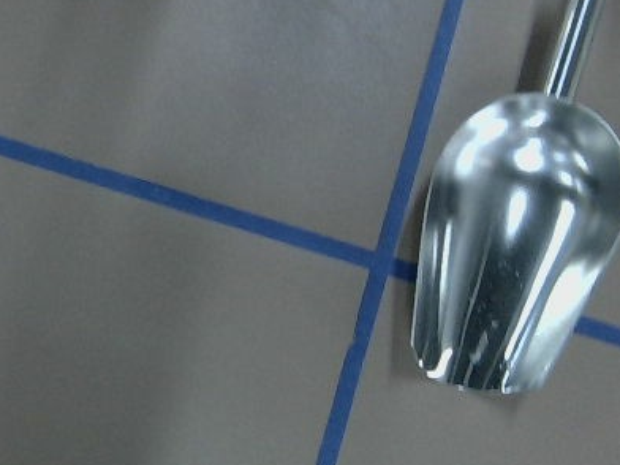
How far into the scene is pixel (361,119), counting from the camera? A rough figure will do.
=> 16 inches
Guess how far pixel (329,177) is from the lens. A rough figure will do.
=> 15 inches
depth from camera for pixel (370,59)
A rough figure will do.
=> 16 inches
In three-dimensional space, how far apart are pixel (472,78) and pixel (329,177)? A rough figure will do.
=> 4 inches
How far does pixel (272,310) lie from the point of view of this shot? A rough figure will do.
=> 15 inches
Guess how far pixel (562,21) is from the lens. A rough figure will do.
=> 15 inches
Judging from the image, how far is pixel (87,171) from pixel (361,119)? A rough figure will do.
=> 6 inches
